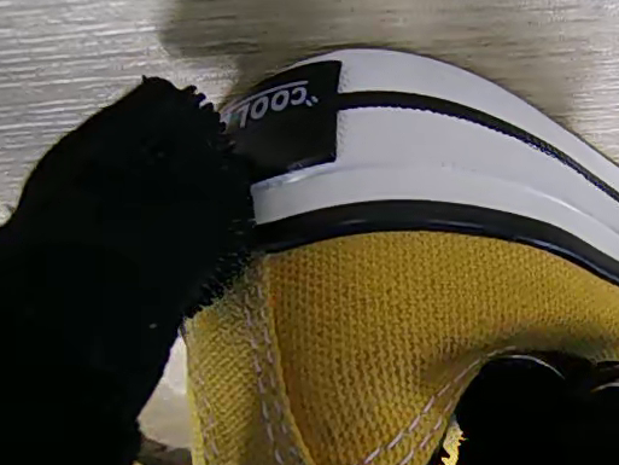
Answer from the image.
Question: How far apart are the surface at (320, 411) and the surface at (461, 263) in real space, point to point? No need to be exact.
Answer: The distance from the surface at (320, 411) to the surface at (461, 263) is 3 cm.

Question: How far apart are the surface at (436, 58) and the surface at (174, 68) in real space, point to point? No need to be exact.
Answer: The distance from the surface at (436, 58) to the surface at (174, 68) is 4 cm.

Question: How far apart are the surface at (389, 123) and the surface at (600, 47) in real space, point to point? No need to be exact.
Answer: The distance from the surface at (389, 123) to the surface at (600, 47) is 3 cm.

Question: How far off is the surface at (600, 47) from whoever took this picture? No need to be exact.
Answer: Seen from the camera, the surface at (600, 47) lies at a depth of 10 cm.

